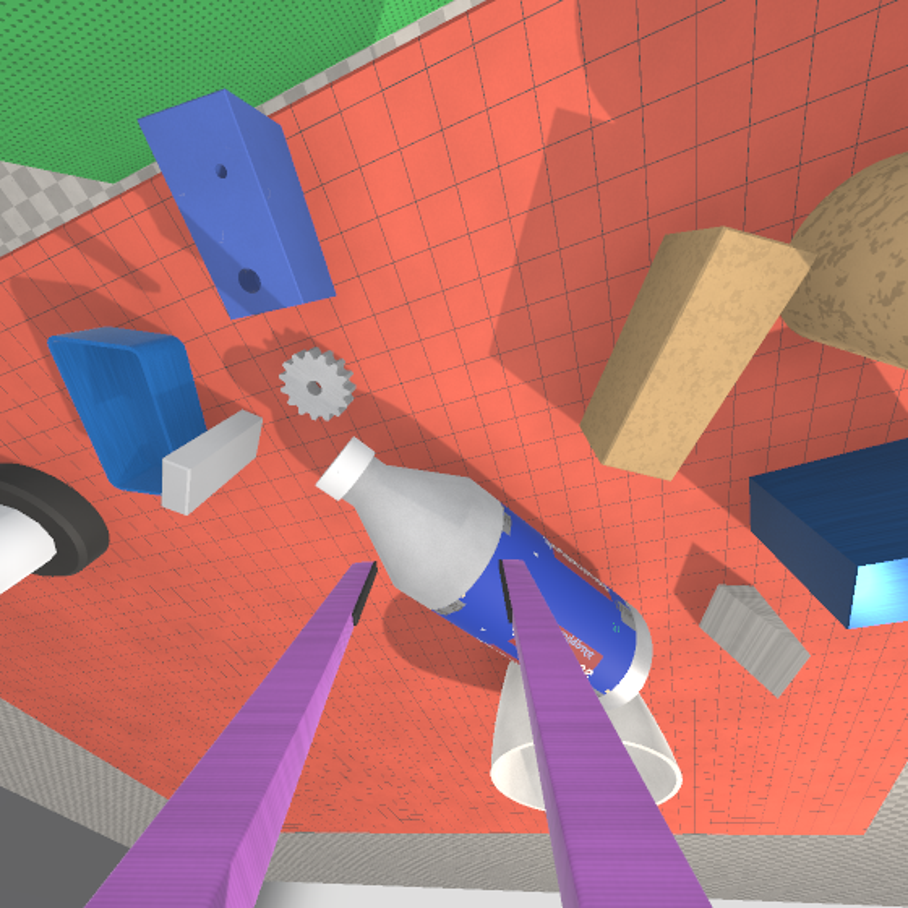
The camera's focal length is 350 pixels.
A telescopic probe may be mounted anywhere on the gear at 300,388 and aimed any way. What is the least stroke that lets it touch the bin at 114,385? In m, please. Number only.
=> 0.06
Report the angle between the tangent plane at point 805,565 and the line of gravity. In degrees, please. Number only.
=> 0
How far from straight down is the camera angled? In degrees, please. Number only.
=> 29
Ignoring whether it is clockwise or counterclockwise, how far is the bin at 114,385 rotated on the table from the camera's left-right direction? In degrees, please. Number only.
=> 83
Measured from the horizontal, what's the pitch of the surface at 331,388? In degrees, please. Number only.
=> 0
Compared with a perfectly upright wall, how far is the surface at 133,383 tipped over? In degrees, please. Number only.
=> 90
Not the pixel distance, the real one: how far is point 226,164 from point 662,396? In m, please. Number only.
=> 0.18
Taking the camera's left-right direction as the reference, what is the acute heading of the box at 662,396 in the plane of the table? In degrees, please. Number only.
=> 77
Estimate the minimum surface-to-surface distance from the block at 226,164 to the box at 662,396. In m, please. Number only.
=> 0.14
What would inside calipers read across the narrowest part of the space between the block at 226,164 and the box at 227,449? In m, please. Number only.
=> 0.06
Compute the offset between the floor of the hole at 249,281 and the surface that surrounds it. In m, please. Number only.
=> 0.01
